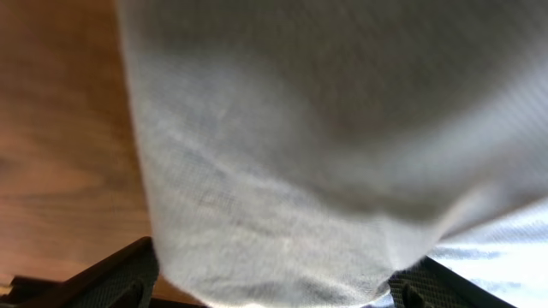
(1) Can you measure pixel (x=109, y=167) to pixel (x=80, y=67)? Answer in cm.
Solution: 3.7 cm
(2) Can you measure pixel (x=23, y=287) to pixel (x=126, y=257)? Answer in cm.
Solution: 25.5 cm
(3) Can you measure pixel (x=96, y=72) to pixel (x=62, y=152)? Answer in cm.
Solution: 3.8 cm
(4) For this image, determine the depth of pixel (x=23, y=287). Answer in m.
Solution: 0.239 m
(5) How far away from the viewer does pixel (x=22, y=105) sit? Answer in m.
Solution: 0.065 m
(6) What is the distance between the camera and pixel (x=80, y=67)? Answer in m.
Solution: 0.055 m
